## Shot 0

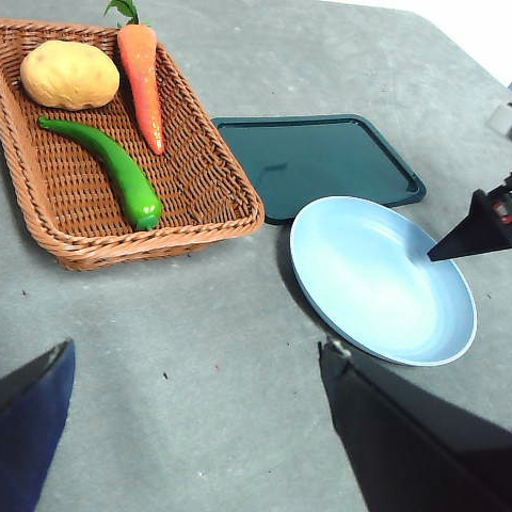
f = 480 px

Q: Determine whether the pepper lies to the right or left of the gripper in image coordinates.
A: left
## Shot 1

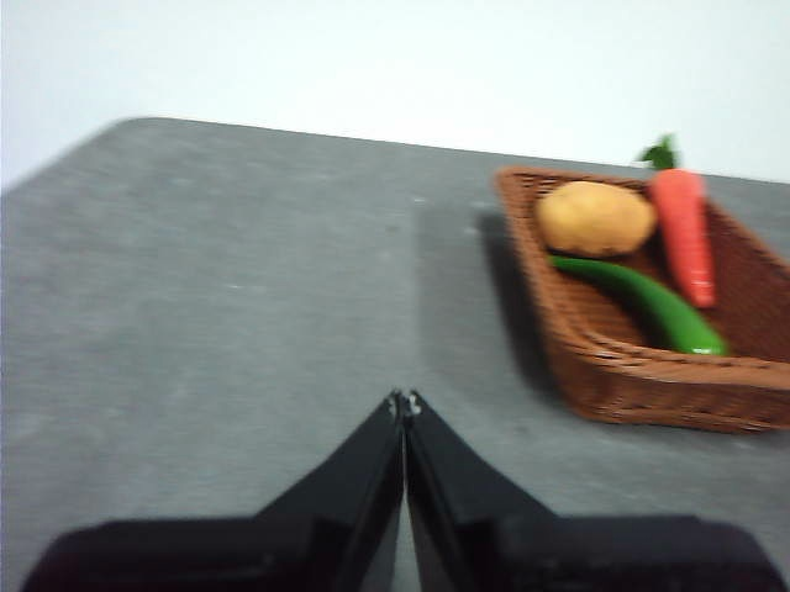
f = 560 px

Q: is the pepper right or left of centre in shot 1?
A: right
